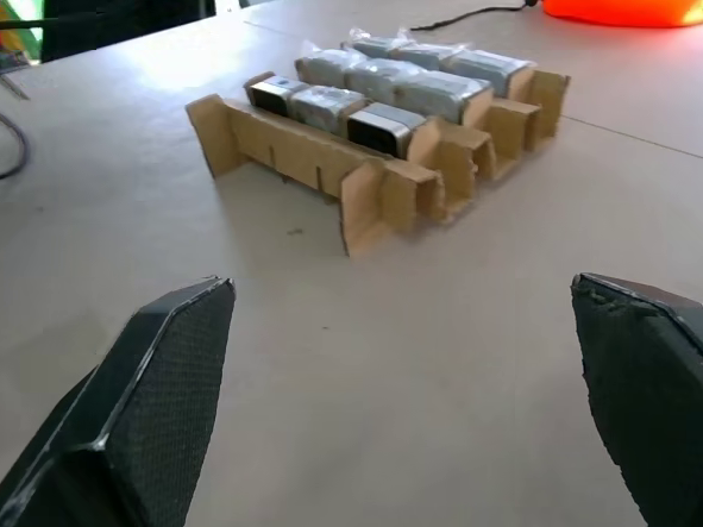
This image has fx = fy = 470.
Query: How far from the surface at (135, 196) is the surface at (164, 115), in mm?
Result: About 130 mm.
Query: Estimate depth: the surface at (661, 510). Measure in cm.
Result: 6.8 cm.
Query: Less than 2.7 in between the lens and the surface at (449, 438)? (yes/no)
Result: No.
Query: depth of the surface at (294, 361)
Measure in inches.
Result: Depth: 7.1 in.
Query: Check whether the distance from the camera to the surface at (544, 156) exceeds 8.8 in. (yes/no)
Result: Yes.
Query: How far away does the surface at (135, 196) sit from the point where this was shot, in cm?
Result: That's 29.8 cm.
